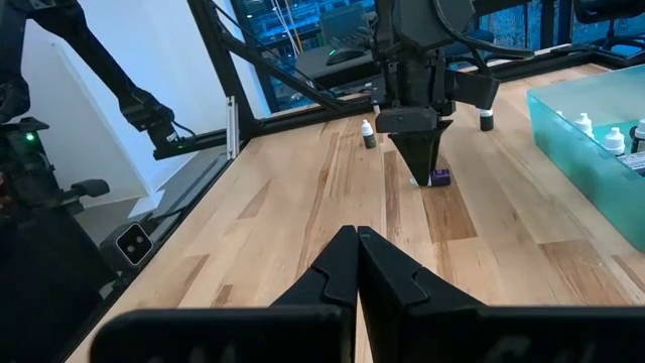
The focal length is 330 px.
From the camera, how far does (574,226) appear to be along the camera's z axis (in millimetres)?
278

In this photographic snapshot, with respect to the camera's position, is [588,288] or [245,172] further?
[245,172]

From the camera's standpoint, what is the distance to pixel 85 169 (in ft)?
8.275

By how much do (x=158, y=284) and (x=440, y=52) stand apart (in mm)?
398

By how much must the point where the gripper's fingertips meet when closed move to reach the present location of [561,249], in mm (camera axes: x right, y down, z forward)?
(181, 36, 152)

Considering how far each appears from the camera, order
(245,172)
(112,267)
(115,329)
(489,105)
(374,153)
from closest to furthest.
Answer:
(115,329) < (489,105) < (112,267) < (374,153) < (245,172)

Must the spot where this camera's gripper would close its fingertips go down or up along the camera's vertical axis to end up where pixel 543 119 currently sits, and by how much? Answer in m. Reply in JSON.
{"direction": "up", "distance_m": 0.090}

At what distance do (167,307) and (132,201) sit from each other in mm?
2551

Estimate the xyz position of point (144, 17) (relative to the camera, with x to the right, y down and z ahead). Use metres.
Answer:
(-1.351, -1.229, 2.406)

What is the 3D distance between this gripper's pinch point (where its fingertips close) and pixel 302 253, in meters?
0.243

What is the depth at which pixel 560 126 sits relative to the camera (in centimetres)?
33.3

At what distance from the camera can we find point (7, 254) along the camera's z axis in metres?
0.359

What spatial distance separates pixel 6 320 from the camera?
341mm

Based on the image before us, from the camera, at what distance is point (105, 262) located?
428mm

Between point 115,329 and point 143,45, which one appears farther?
point 143,45

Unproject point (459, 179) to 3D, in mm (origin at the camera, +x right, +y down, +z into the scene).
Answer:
(157, -3, 384)

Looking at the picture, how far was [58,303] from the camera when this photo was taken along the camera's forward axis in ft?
1.249

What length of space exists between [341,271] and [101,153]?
9.621 feet

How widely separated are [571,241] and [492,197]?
86 millimetres

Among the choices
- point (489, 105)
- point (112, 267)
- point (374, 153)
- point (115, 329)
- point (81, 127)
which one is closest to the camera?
point (115, 329)

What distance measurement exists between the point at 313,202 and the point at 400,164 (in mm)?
135

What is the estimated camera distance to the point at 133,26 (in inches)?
90.87

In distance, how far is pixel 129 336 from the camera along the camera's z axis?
0.114ft

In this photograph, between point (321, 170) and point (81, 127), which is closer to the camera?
point (321, 170)

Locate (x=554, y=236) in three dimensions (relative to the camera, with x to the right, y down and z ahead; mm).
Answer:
(195, 46, 275)

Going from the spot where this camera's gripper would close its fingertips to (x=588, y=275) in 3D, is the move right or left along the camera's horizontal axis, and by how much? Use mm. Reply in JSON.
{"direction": "right", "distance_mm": 182}

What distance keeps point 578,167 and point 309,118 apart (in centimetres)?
55.3
